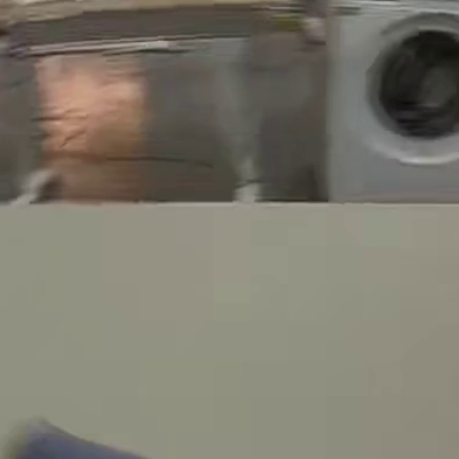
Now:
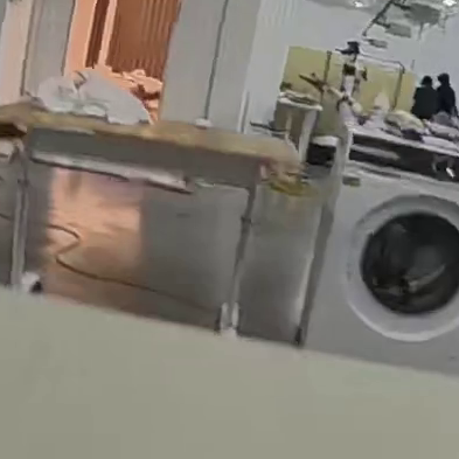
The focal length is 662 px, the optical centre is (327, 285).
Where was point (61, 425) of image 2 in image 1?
[93, 346]
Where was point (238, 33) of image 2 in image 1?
out of view
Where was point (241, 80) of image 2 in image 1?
out of view
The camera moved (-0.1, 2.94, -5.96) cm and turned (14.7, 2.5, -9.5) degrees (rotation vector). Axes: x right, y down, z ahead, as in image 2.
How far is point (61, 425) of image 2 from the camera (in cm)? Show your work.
Same point in image 1: (93, 346)
Lens distortion: too large to triangulate
Depth ≈ 65.9 cm
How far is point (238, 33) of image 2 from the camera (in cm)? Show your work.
Same point in image 1: out of view, so can't triangulate
Depth ≈ 650.7 cm
